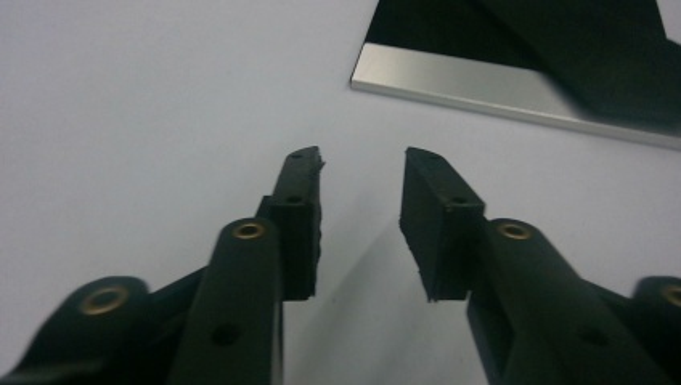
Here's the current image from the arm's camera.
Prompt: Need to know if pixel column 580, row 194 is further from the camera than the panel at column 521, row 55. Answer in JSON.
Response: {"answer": false}

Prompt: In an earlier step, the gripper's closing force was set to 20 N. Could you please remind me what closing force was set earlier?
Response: 20 N

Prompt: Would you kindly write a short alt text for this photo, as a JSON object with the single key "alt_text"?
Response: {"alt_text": "Open black gripper fingers over a pale surface, with a flat black and silver object at the upper right"}

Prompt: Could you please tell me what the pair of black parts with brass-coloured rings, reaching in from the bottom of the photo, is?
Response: A robot gripper

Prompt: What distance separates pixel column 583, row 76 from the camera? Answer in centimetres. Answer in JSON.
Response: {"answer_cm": 17.9}

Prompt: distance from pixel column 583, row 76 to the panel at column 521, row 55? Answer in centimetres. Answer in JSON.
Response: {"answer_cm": 3.3}

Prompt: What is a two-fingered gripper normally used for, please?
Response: Grasping and holding objects

